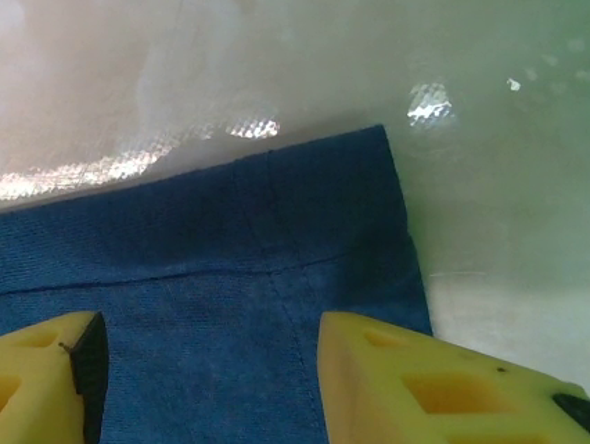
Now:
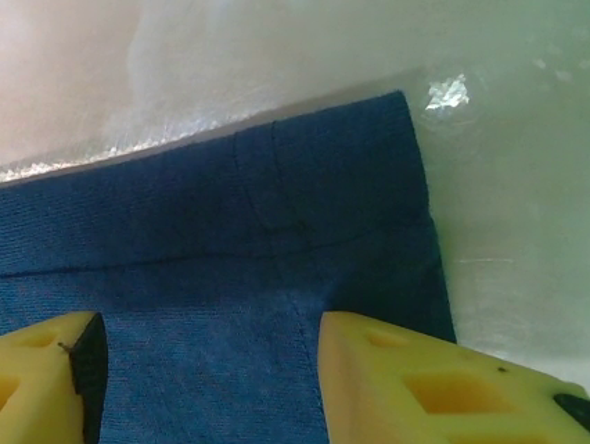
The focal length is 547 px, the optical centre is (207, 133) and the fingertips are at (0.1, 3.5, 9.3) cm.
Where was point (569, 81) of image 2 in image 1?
[538, 106]
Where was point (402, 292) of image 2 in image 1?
[385, 302]
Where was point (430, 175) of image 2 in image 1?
[408, 198]
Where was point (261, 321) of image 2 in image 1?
[258, 330]
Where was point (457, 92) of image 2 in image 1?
[434, 120]
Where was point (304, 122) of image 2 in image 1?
[296, 152]
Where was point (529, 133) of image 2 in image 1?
[500, 157]
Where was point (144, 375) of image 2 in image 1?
[152, 381]
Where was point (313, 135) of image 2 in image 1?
[304, 164]
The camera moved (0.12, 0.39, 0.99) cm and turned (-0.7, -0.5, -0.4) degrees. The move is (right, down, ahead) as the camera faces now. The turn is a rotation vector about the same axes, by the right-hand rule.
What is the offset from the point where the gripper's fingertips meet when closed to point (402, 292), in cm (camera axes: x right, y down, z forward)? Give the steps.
Same point in image 1: (385, 302)
Lens distortion: small
Without the rotation = (385, 302) rotated by (0.7, 0.5, 0.4) degrees = (388, 296)
Disparity in x = 388 - 402 = -14 px
Pixels from centre = 388 - 207 = 181 px
Depth = (focal length × move right - pixels from centre × move ahead) / disparity = (547 × 0.12 - 181 × 0.99) / (-14) = (65.64 - 179.19) / (-14) = -113.55 / (-14) = 8.1 cm
Right of the camera = (x - centre x) × depth / focal length = (402 - 207) × 8.1 / 547 = 2.9 cm
Down from the camera = (y - centre y) × depth / focal length = (292 - 133) × 8.1 / 547 = 2.4 cm
Offset = (right, down, depth) - fingertips = (2.9, 2.4, 8.1) - (0.1, 3.5, 9.3) = (2.8, -1.1, -1.2) cm
Between the fingers? maybe
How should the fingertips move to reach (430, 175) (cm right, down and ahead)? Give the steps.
Same point in image 1: (408, 198)
Lens distortion: small
Without the rotation = (408, 198) rotated by (0.7, 0.5, 0.4) degrees = (413, 193)
Disparity in y = 193 - 175 = 18 px
Pixels from centre = 193 - 133 = 60 px
Depth = (focal length × move down - pixels from centre × move ahead) / disparity = (547 × 0.39 - 60 × 0.99) / 18 = (213.33 - 59.4) / 18 = 153.93 / 18 = 8.6 cm
Right of the camera = (x - centre x) × depth / focal length = (430 - 207) × 8.6 / 547 = 3.5 cm
Down from the camera = (y - centre y) × depth / focal length = (175 - 133) × 8.6 / 547 = 0.7 cm
Offset = (right, down, depth) - fingertips = (3.5, 0.7, 8.6) - (0.1, 3.5, 9.3) = (3.4, -2.8, -0.7) cm
Between the fingers? no
